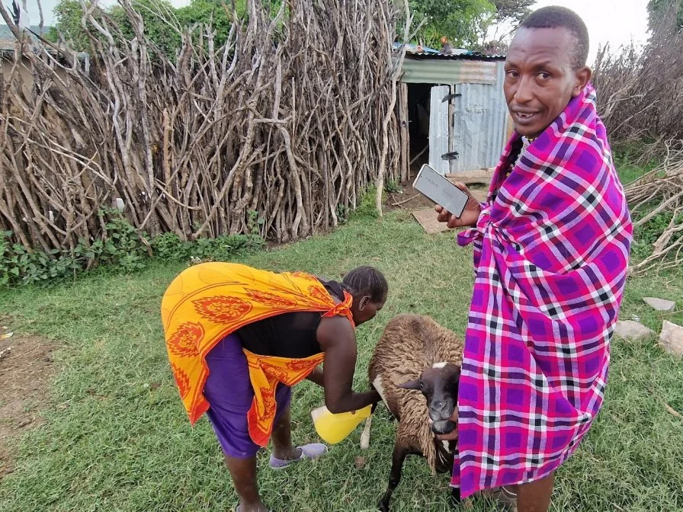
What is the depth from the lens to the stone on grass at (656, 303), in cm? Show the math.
Edge pixels: (642, 299), (675, 305)
Actual span across the view: about 29.6 cm
Span in pixels = sqrt((675 - 642)^2 + (305 - 299)^2) = 34 px
Focal length: about 420 px
Distance from the camera = focal length * actual span / span in pixels = 420 * 29.6 / 34 = 365.6 cm
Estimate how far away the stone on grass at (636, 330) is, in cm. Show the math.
Edge pixels: (615, 326), (653, 336)
Actual span across the view: about 30.3 cm
Span in pixels = sqrt((653 - 615)^2 + (336 - 326)^2) = 39 px
Distance from the camera = focal length * actual span / span in pixels = 420 * 30.3 / 39 = 326.3 cm
